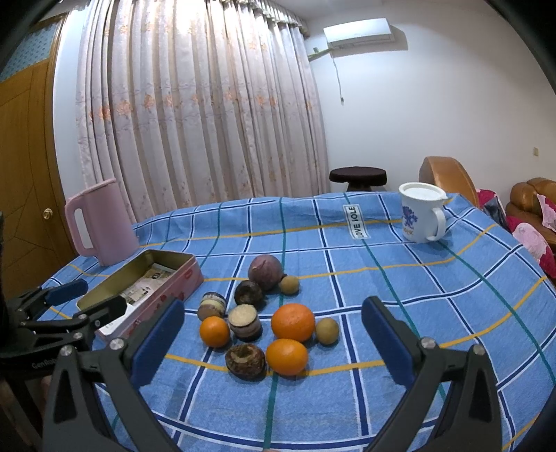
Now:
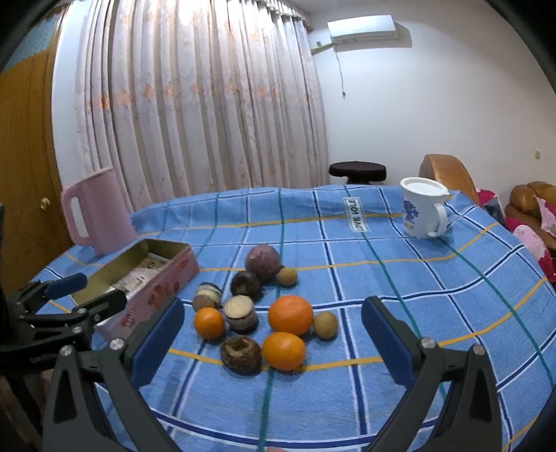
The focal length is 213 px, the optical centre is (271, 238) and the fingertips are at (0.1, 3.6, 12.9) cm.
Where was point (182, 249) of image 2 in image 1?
[186, 259]
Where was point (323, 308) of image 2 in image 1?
[324, 314]
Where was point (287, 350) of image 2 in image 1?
[289, 356]
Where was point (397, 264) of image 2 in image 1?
[397, 270]
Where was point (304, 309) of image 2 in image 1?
[306, 316]
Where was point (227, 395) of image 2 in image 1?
[232, 400]
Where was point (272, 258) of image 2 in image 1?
[274, 267]
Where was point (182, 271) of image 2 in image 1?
[187, 281]
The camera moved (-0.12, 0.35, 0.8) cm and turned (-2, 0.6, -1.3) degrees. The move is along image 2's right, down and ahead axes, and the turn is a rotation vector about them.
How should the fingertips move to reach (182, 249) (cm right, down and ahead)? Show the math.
Match in image 1: (186, 259)
Lens distortion: small
With the camera's turn undone = (186, 259) rotated by (2, -0.6, 1.3) degrees = (183, 250)
Disparity in x = 183 - 182 = 1 px, too small to triangulate
Depth by eye: about 33.4 cm
Right of the camera: about -14.8 cm
Down from the camera: about 1.8 cm
From the fingertips = (right, down, depth) - fingertips = (-14.8, 1.8, 33.4) - (0.1, 3.6, 12.9) = (-14.9, -1.8, 20.5) cm
Would closing now pinch that exact spot? no
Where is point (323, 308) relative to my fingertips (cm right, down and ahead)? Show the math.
Match in image 1: (324, 314)
Lens distortion: small
With the camera's turn undone = (324, 314) rotated by (2, -0.6, 1.3) degrees = (319, 307)
Disparity in x = 319 - 323 = -4 px, too small to triangulate
Depth by eye: about 23.0 cm
Right of the camera: about 5.9 cm
Down from the camera: about 8.0 cm
From the fingertips = (right, down, depth) - fingertips = (5.9, 8.0, 23.0) - (0.1, 3.6, 12.9) = (5.8, 4.4, 10.1) cm
Would closing now pinch that exact spot? no
